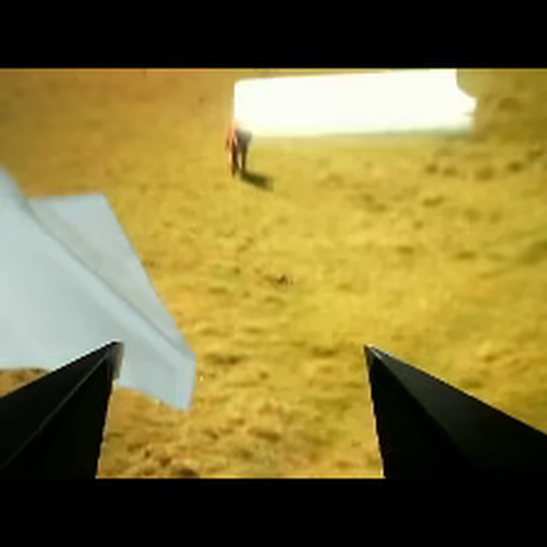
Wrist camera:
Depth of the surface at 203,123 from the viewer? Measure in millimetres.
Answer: 428
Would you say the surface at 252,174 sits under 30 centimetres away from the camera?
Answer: no
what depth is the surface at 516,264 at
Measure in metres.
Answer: 0.395
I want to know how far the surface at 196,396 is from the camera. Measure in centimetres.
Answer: 42.3
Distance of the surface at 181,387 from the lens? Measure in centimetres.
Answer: 41.8
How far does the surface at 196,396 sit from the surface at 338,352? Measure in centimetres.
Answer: 11.1
